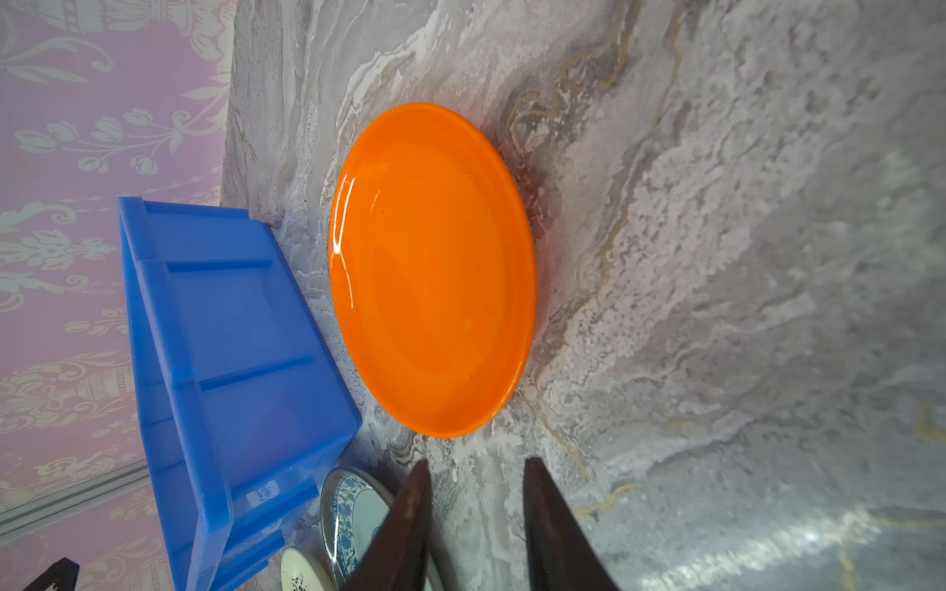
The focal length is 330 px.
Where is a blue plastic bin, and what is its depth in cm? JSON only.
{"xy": [248, 413], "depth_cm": 20.5}
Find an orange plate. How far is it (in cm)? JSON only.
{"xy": [431, 253], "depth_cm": 17.3}
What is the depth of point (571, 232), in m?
0.13
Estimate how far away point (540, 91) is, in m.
0.13
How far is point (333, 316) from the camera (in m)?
0.26
